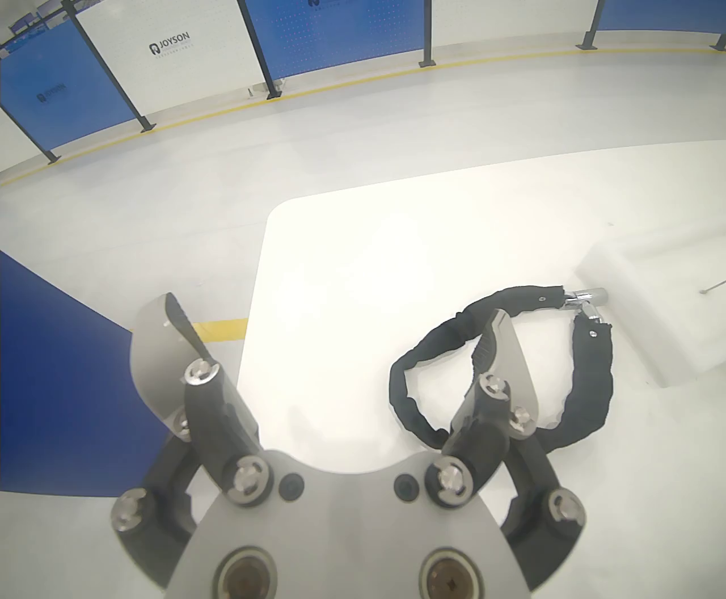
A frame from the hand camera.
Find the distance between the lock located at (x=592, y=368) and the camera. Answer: 25.4 centimeters
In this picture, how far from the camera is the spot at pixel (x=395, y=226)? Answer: 43.4 centimeters
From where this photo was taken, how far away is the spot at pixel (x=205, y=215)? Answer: 167.3 centimeters
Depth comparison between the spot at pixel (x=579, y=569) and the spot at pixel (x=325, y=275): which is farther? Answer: The spot at pixel (x=325, y=275)
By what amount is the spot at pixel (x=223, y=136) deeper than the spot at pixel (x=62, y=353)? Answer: 167.7 centimeters
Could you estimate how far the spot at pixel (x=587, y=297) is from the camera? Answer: 29.5 centimeters
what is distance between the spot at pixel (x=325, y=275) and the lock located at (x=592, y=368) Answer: 33.0 centimeters
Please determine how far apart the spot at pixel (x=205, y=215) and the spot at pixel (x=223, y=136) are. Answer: 110.1 centimeters
